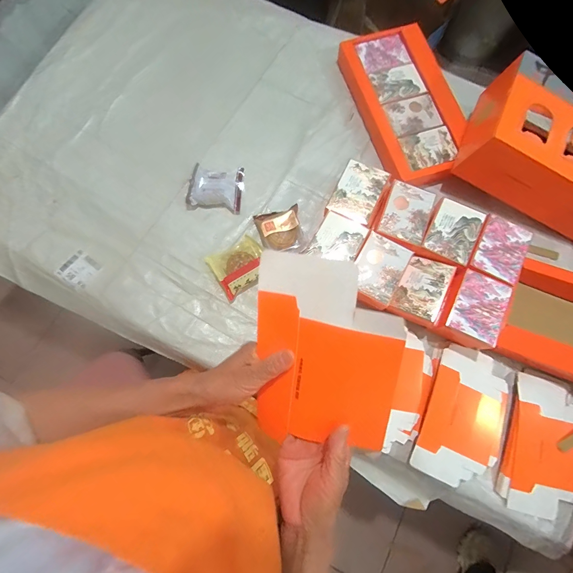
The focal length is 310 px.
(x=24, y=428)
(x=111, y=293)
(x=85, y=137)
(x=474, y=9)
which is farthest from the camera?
(x=474, y=9)

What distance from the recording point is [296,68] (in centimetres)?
85.7

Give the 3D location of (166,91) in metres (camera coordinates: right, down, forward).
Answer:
(-0.322, -0.524, 0.830)

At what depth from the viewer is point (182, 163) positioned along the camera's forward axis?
778mm

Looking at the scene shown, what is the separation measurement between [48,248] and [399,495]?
984mm

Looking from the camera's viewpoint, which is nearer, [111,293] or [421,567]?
[111,293]

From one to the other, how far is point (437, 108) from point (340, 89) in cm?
25.4

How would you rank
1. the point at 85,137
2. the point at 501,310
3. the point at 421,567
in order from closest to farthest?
the point at 501,310 < the point at 85,137 < the point at 421,567

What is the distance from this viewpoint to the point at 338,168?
794mm

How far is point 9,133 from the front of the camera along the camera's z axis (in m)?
0.794

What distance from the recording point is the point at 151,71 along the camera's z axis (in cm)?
84.6

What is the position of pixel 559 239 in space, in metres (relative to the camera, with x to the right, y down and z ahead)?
(0.663, -0.115, 0.748)

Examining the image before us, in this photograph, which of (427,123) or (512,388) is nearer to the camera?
(512,388)

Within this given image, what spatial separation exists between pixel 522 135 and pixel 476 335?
405mm

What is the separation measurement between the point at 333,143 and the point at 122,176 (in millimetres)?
546

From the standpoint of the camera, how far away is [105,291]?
2.342ft

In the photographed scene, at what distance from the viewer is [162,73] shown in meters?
0.844

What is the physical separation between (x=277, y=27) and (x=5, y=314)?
1566mm

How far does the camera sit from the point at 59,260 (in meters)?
0.724

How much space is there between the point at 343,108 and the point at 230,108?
11.92 inches

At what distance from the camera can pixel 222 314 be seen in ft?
2.294

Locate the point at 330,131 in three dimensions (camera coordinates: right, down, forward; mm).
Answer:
(114, -405, 808)
